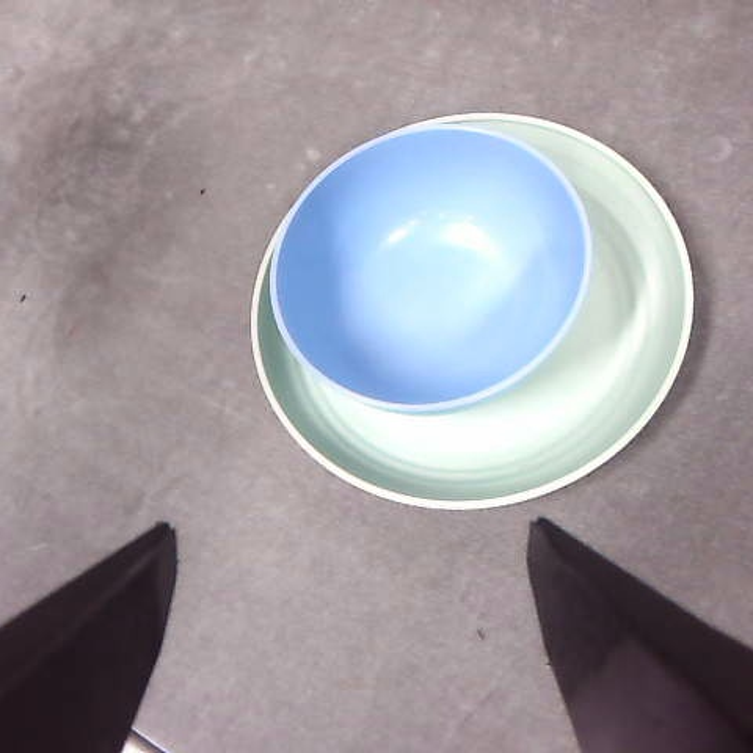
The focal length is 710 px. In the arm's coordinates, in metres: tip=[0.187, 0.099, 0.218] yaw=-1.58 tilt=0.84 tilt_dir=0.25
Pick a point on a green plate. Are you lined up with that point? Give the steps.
Green plate: at (524, 443)
Going straight down, the gripper lands at: (481, 639)
Error right in the image ≈ 0.026 m
Error up in the image ≈ 0.082 m
Image right, in the arm's axes = (cos(yaw), sin(yaw)) = (cos(-1.58), sin(-1.58)) = (-0.009, -1.000)
Image up, in the arm's axes = (-sin(yaw), cos(yaw)) = (1.000, -0.009)
Move = error right × image right + error up × image up = 0.026 × (-0.009, -1.000) + 0.082 × (1.000, -0.009) = (0.082, -0.027) m
New position = tip + move = (0.187, 0.099) + (0.082, -0.027) = (0.269, 0.072) m
Length of the move = √(0.082² + (-0.027)²) = 0.086 m
Lined up (within 0.02 m)? 0.086 ≥ 0.02, so no
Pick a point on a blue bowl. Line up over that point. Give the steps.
Blue bowl: at (430, 262)
Going straight down, the gripper lands at: (481, 639)
Error right in the image ≈ -0.012 m
Error up in the image ≈ 0.185 m
Image right, in the arm's axes = (cos(yaw), sin(yaw)) = (cos(-1.58), sin(-1.58)) = (-0.009, -1.000)
Image up, in the arm's axes = (-sin(yaw), cos(yaw)) = (1.000, -0.009)
Move = error right × image right + error up × image up = -0.012 × (-0.009, -1.000) + 0.185 × (1.000, -0.009) = (0.185, 0.010) m
New position = tip + move = (0.187, 0.099) + (0.185, 0.010) = (0.372, 0.109) m
Length of the move = √(0.185² + 0.010²) = 0.185 m
Lined up before moving (within 0.02 m)? 0.185 ≥ 0.02, so no
